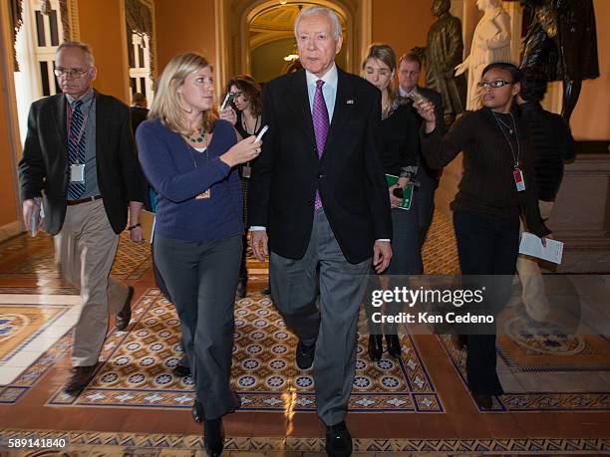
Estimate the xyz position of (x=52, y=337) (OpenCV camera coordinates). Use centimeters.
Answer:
(-177, 76, 366)

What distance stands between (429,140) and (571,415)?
1.57 metres

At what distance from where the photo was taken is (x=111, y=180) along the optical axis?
2912 mm

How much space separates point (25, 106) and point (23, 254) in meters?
2.86

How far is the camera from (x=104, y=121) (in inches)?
113

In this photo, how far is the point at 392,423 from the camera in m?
2.59

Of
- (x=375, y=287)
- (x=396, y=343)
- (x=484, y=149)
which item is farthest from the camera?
(x=375, y=287)

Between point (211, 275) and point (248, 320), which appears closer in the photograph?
point (211, 275)

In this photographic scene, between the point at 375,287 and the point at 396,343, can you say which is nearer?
the point at 396,343

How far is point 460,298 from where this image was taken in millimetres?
3836

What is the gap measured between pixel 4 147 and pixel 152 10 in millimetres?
6507

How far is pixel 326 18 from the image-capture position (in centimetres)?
215

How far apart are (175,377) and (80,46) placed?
75.6 inches

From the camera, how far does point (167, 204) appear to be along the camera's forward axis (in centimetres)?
226

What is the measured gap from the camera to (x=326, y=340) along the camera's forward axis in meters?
2.36

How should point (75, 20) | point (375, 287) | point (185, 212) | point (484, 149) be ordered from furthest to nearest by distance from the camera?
1. point (75, 20)
2. point (375, 287)
3. point (484, 149)
4. point (185, 212)

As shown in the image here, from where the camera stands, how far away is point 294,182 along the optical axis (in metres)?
2.31

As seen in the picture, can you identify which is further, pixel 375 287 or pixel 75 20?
pixel 75 20

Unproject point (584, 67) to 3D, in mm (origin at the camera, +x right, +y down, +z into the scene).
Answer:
(2625, -1516, 4918)

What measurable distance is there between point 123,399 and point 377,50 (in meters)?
2.37

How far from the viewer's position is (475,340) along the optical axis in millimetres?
2715

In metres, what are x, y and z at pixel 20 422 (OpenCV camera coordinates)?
(-1.41, 0.97, 2.60)

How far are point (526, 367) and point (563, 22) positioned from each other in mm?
3309
